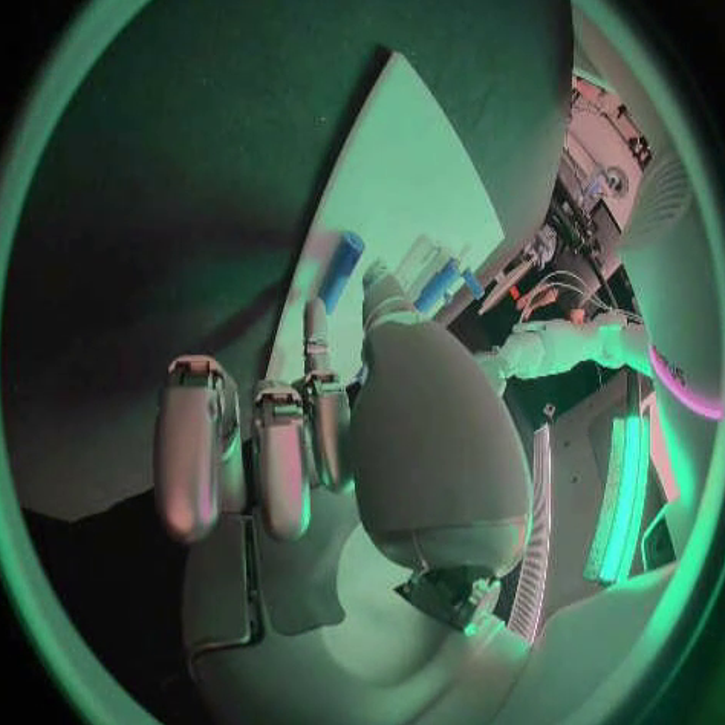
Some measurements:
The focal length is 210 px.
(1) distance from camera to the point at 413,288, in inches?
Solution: about 8.2in
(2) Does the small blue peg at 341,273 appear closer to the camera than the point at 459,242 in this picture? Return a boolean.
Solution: true
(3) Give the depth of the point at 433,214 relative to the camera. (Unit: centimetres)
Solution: about 15.1cm
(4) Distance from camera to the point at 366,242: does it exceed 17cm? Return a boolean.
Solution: false
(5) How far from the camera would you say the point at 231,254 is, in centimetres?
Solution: about 8.5cm
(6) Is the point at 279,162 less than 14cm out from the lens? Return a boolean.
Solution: true
